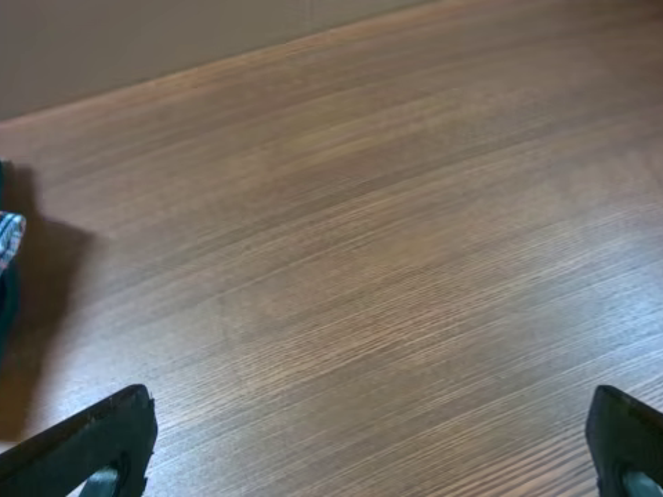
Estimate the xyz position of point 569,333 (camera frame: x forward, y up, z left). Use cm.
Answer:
(40.0, -8.0, -22.4)

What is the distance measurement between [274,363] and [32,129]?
376mm

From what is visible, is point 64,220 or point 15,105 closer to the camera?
point 64,220

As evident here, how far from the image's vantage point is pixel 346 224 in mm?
455

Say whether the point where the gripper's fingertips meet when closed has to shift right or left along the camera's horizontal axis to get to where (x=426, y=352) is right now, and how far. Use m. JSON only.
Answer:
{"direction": "right", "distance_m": 0.078}

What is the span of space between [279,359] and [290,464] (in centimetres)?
8.8

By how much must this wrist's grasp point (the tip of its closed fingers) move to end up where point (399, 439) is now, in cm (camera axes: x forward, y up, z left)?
(28.4, -13.0, -5.0)

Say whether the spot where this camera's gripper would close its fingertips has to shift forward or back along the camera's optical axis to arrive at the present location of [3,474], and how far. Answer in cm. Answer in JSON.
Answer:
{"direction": "back", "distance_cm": 3.0}

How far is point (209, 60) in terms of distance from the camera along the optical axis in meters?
0.537

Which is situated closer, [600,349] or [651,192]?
[600,349]

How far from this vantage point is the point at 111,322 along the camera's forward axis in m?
0.434

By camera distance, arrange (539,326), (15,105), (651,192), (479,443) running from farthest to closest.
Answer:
(15,105) > (651,192) > (539,326) > (479,443)

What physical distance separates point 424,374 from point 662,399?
0.710 ft

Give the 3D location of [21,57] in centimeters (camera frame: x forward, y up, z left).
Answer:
(46.7, 18.7, 30.2)

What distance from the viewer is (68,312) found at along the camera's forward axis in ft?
1.443

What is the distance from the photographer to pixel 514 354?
0.397m

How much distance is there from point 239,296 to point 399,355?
0.160 meters

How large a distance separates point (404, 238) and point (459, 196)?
76 mm

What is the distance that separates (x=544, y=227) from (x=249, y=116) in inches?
13.40

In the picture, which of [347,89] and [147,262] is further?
[347,89]

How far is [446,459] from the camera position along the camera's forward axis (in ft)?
1.215

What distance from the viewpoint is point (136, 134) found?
1.669ft

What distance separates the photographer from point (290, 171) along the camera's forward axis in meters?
0.481

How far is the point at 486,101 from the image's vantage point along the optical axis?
50.1 cm

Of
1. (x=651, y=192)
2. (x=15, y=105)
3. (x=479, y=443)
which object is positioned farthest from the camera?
(x=15, y=105)

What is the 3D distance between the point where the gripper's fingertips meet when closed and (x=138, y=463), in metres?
0.048

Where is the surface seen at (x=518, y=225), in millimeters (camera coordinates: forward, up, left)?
(442, 23, -192)
